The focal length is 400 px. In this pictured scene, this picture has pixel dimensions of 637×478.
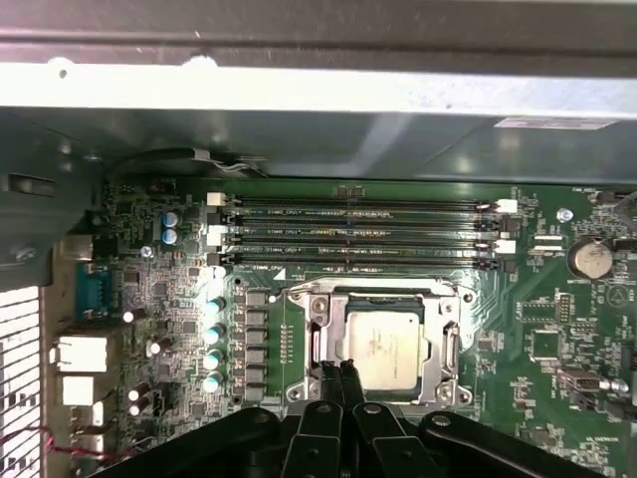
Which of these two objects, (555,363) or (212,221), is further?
(555,363)

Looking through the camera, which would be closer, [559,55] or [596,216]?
[559,55]

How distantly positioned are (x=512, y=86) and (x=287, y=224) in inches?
6.29

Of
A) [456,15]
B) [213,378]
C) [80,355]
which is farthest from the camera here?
[213,378]

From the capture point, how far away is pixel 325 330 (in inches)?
8.41

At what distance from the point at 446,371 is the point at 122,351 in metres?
0.178

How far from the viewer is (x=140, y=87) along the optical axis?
67 mm

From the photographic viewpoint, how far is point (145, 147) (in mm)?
165

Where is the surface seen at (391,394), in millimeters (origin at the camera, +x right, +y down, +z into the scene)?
(41, 82, 217)

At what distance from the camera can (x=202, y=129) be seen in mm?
140

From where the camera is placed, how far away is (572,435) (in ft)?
0.732

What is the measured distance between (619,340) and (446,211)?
124 mm

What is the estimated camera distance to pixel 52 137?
0.458 feet

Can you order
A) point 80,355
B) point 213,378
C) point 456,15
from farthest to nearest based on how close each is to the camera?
point 213,378, point 80,355, point 456,15

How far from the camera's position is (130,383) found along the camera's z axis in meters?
0.221

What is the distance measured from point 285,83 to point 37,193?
11.9 cm

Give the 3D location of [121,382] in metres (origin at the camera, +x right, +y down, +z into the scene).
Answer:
(-0.110, 0.077, 0.221)

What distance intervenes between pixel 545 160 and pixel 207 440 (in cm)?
16.2

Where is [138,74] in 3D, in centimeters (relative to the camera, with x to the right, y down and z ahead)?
(-3.0, -2.9, 6.6)

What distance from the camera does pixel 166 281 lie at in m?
0.220

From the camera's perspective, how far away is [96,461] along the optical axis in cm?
21.3

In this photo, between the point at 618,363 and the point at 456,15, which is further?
the point at 618,363

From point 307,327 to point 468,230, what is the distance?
0.103 meters
